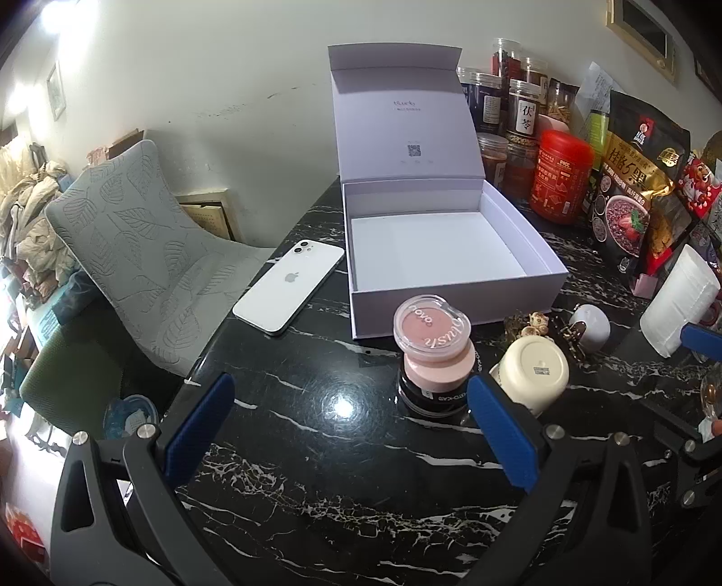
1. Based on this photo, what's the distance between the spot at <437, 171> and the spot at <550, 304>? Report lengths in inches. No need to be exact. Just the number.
10
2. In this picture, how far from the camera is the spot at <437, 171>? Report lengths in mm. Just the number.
372
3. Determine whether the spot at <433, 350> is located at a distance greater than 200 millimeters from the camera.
No
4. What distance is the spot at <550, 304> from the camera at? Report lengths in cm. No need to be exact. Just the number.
25
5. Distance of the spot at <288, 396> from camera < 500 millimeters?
Yes
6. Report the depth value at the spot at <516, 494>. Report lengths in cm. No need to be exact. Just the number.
14
